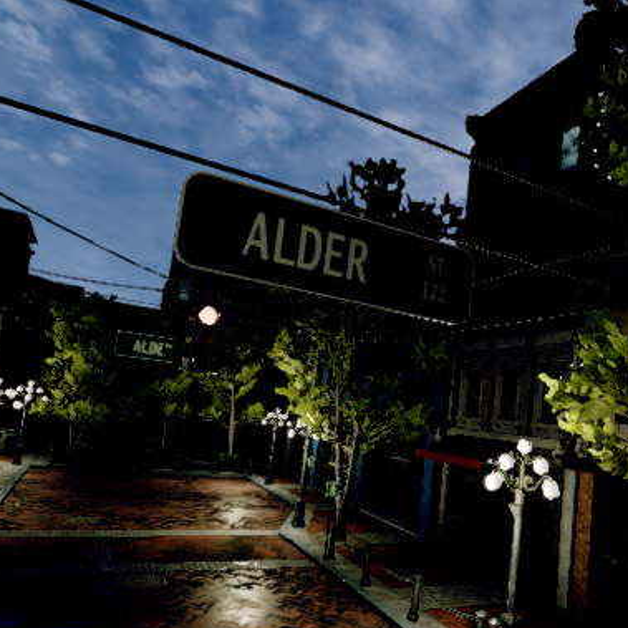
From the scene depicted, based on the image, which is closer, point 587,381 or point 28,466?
point 587,381

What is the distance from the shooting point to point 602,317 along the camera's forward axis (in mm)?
5492

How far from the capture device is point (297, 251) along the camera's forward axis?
2.84 meters

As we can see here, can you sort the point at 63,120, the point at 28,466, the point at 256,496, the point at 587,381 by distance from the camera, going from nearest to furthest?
the point at 63,120 < the point at 587,381 < the point at 256,496 < the point at 28,466

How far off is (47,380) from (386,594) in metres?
21.0

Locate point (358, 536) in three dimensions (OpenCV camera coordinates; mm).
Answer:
(1453, 7023, 16262)

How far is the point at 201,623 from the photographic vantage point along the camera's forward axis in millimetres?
9223

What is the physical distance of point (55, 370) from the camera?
24.9m

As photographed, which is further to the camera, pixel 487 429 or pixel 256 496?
pixel 256 496

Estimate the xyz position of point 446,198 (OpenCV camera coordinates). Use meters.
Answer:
(4.51, -3.89, 17.74)

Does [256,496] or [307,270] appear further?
[256,496]

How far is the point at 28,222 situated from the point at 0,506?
1982 centimetres

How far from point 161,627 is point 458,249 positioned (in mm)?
8851

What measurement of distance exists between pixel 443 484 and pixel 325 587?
248 inches

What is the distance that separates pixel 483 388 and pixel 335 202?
46.1ft

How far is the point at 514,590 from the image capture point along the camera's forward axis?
7.91m

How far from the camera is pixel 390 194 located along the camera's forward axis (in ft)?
50.8

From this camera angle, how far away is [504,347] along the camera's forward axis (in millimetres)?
15056

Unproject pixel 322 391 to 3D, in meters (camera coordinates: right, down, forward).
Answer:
(0.32, 2.41, 16.38)

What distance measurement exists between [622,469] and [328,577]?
29.3 feet

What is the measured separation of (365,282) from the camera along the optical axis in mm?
2969

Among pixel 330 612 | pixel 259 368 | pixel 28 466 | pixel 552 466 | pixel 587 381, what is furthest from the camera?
pixel 259 368

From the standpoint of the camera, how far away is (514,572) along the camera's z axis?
7977 millimetres
